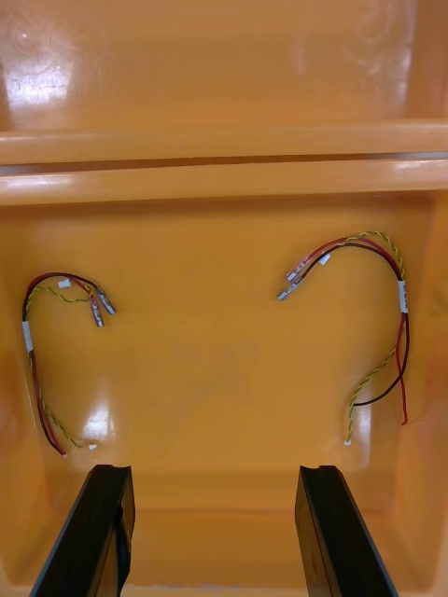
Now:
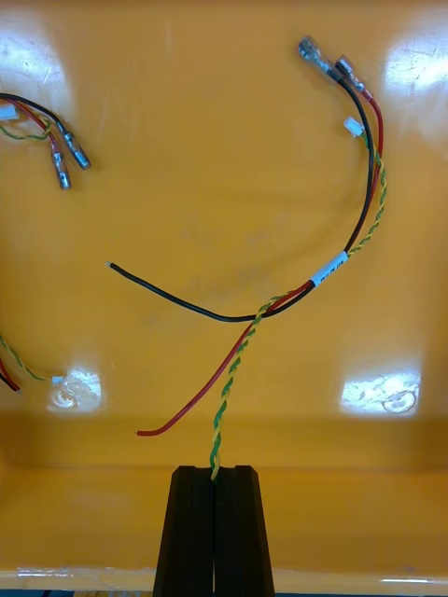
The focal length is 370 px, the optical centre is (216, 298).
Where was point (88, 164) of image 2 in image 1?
[114, 312]
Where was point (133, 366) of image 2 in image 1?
[145, 436]
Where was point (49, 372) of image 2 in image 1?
[87, 442]
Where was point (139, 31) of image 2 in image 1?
[146, 237]
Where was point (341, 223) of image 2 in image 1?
[283, 342]
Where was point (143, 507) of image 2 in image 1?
[154, 540]
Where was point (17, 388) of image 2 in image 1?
[64, 453]
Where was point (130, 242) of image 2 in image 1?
[142, 357]
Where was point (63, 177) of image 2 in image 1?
[99, 320]
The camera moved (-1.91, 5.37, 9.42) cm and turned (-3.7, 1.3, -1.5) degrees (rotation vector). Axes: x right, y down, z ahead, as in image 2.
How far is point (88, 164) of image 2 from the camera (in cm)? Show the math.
Same point in image 1: (114, 312)
Lens distortion: small
Without the rotation = (114, 312) rotated by (3.7, -1.3, 1.5) degrees = (105, 285)
Shift in y = 285 - 164 = 121 px
Pixels from centre = 285 - 298 = -13 px
Depth = (focal length * move down - pixels from centre * move ahead) / shift = (370 * 5.37 - (-13) * 9.42) / 121 = (1986.9 - (-122.46)) / 121 = 2109.36 / 121 = 17.4 cm
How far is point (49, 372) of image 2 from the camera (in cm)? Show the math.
Same point in image 1: (87, 442)
Lens distortion: small
Without the rotation = (87, 442) rotated by (3.7, -1.3, 1.5) degrees = (77, 413)
Shift in y = 413 - 372 = 41 px
Pixels from centre = 413 - 298 = 115 px
Depth = (focal length * move down - pixels from centre * move ahead) / shift = (370 * 5.37 - 115 * 9.42) / 41 = (1986.9 - 1083.3) / 41 = 903.6 / 41 = 22.0 cm
